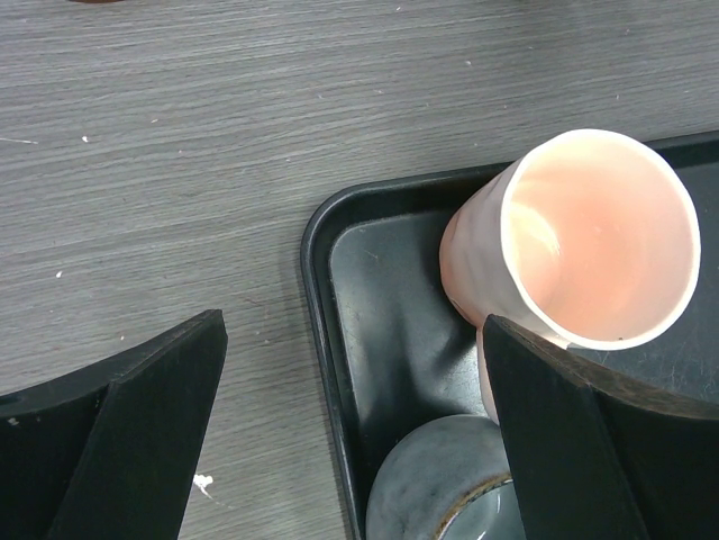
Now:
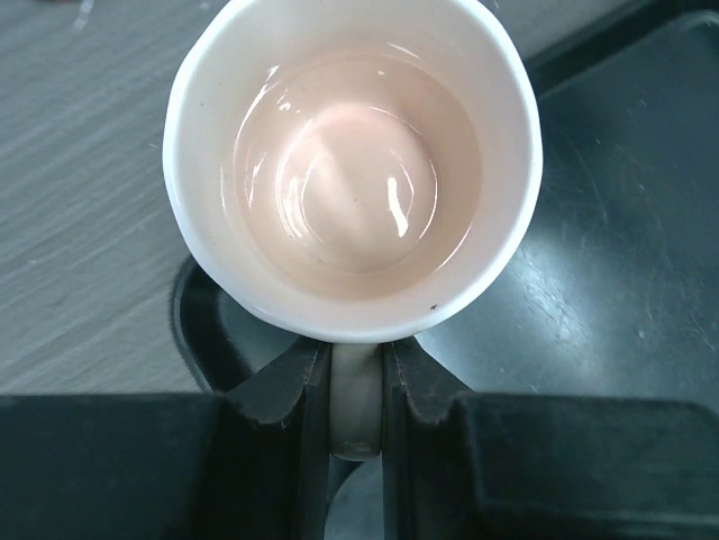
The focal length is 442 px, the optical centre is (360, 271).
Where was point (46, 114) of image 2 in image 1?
[239, 38]
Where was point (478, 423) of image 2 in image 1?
on the gripper
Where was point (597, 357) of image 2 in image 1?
hidden
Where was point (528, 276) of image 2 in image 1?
hidden
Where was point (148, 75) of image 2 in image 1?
[335, 42]
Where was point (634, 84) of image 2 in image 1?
[702, 195]
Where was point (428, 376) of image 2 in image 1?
on the gripper
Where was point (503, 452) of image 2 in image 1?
on the gripper
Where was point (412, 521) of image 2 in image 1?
on the gripper
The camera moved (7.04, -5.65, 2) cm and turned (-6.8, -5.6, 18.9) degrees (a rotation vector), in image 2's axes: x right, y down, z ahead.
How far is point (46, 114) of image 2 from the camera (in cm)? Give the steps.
Match in image 1: (239, 38)
Lens distortion: small
Corrected for the turn = (239, 38) rotated by (6.8, 5.6, -18.9) degrees = (198, 24)
Parallax in x = 198 − 46 = 152 px
Pixels from centre = 198 − 360 = -162 px
Depth = (focal length × move right − pixels from centre × move ahead) ÷ parallax = (442 × 7.04 − (-162) × 2) ÷ 152 = (3111.68 − (-324)) ÷ 152 = 3435.68 ÷ 152 = 22.6 cm
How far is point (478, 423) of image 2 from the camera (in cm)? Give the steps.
Match in image 1: it moves with the camera, so can't triangulate
Estimated depth ≈ 3.9 cm
